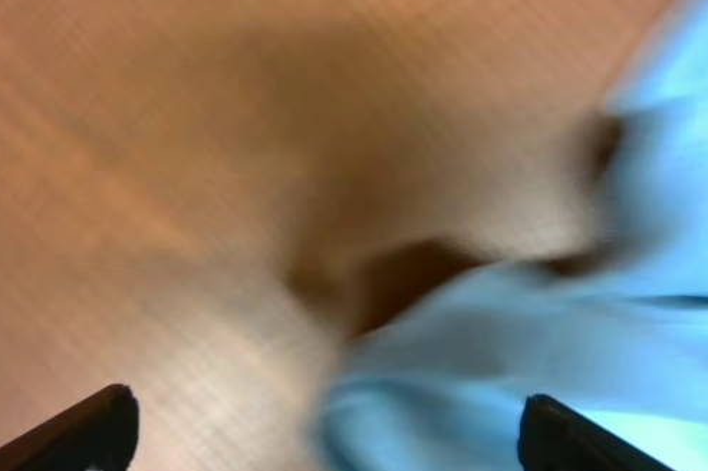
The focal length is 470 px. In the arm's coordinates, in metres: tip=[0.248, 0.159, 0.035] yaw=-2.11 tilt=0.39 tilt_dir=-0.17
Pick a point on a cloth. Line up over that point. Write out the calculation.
Cloth: at (648, 341)
Going straight down, the gripper lands at: (350, 345)
Offset right in the picture ≈ 0.082 m
Offset up in the picture ≈ 0.006 m
Picture right, in the arm's axes = (cos(yaw), sin(yaw)) = (cos(-2.11), sin(-2.11)) = (-0.513, -0.858)
Picture up, in the arm's axes = (-sin(yaw), cos(yaw)) = (0.858, -0.513)
Move = offset right × picture right + offset up × picture up = 0.082 × (-0.513, -0.858) + 0.006 × (0.858, -0.513) = (-0.037, -0.073) m
New position = tip + move = (0.248, 0.159) + (-0.037, -0.073) = (0.211, 0.086) m
Length of the move = √((-0.037)² + (-0.073)²) = 0.082 m
Already lined up (within 0.02 m)? 0.082 ≥ 0.02, so no
